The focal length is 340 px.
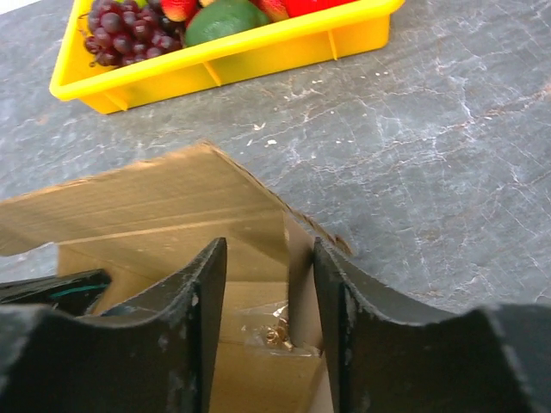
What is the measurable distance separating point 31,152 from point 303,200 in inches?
15.22

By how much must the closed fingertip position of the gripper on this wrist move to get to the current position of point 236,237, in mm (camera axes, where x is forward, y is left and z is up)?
(23, 17, 2)

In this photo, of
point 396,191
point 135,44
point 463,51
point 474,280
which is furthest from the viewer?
point 135,44

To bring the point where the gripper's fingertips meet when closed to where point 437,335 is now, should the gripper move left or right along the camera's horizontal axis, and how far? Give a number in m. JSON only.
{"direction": "right", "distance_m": 0.023}

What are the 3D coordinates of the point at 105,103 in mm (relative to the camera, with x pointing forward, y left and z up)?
(393, 198, 122)

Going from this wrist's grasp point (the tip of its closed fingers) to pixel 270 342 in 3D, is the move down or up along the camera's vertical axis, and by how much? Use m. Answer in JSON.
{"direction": "down", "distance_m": 0.085}

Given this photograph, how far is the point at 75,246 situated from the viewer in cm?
21.6

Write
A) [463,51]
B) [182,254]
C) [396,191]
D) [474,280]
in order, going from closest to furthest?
[182,254] → [474,280] → [396,191] → [463,51]

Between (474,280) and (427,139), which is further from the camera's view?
(427,139)

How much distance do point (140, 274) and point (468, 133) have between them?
28.4cm

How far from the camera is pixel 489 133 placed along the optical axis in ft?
0.86

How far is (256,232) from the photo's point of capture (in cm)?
16.3

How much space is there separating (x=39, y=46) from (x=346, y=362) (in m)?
0.67

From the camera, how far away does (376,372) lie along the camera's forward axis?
6.2cm

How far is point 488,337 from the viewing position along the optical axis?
0.04 metres

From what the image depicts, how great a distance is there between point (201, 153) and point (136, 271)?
183 millimetres

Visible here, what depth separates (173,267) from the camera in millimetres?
238

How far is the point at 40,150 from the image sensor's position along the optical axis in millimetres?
441

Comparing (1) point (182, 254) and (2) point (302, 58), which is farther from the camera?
(2) point (302, 58)

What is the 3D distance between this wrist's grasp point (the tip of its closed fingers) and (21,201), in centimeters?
12.3

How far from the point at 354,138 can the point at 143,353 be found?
27.5 cm

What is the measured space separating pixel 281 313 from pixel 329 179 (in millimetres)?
119

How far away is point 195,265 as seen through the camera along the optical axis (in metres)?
0.11

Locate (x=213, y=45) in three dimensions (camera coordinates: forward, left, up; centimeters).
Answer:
(30.6, 5.6, 14.8)

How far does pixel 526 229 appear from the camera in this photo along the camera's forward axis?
0.763ft

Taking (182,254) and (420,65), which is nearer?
(182,254)

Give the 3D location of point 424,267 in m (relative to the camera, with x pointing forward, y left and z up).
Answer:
(0.245, -0.110, -0.044)
